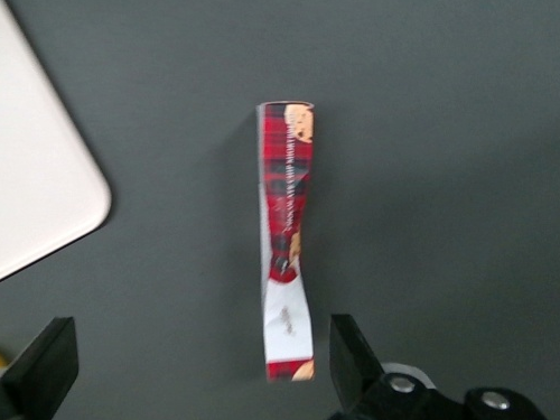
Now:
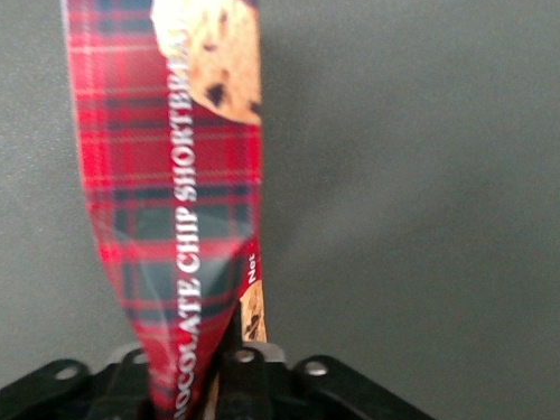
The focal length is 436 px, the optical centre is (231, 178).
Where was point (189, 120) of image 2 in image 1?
[293, 140]
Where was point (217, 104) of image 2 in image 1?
[301, 137]
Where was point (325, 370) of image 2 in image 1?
on the gripper
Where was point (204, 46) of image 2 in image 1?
[298, 122]
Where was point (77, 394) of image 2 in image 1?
on the gripper
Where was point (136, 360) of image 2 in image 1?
on the gripper
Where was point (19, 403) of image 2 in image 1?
on the gripper
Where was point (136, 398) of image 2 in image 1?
on the gripper
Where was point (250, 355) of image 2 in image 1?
on the gripper
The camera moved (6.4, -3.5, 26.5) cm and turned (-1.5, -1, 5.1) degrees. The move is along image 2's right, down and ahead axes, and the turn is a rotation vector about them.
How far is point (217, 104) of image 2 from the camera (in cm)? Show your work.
In image 1: (301, 137)
Lens distortion: small
With the camera's turn undone = (301, 137) rotated by (1.5, 1, -5.1) degrees = (305, 119)
Shift in x = 305 - 217 = 88 px
Pixels from centre = 305 - 231 = 74 px
Depth = (focal length * move right - pixels from centre * move ahead) / shift = (436 * 6.4 - 74 * 26.5) / 88 = (2790.4 - 1961) / 88 = 829.4 / 88 = 9.4 cm
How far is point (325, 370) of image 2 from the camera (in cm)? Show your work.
In image 1: it moves with the camera, so can't triangulate
Depth ≈ 10.7 cm
